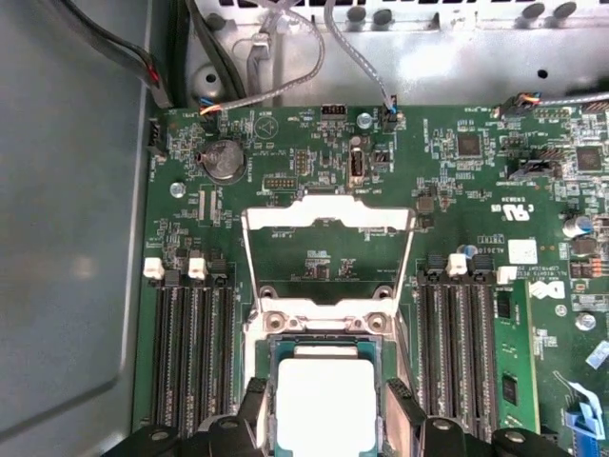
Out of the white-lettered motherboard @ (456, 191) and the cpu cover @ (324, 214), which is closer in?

the cpu cover

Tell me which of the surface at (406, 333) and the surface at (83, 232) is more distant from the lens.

the surface at (406, 333)

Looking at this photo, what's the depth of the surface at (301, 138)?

~0.192 meters

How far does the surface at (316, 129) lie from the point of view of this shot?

~0.192 meters

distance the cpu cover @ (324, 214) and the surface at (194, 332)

~0.091 meters

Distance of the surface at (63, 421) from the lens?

~0.132 meters

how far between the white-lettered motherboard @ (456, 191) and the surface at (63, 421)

~0.189 meters

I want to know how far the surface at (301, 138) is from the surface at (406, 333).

~0.108 meters

